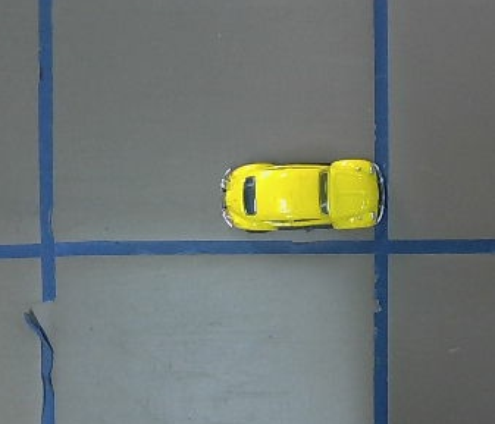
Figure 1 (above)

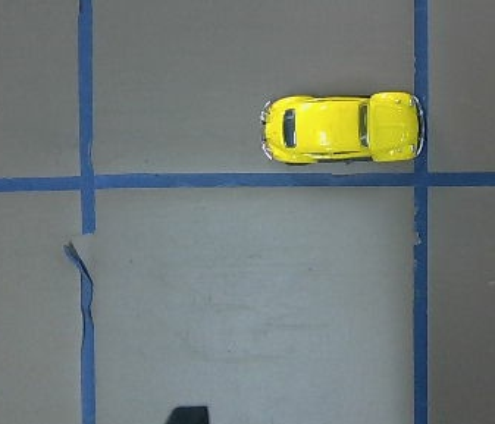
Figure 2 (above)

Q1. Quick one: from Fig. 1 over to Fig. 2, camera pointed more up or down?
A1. Down.

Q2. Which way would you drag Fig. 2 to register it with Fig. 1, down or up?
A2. Down.

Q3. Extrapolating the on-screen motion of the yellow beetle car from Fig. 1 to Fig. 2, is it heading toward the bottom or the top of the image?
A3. The top.

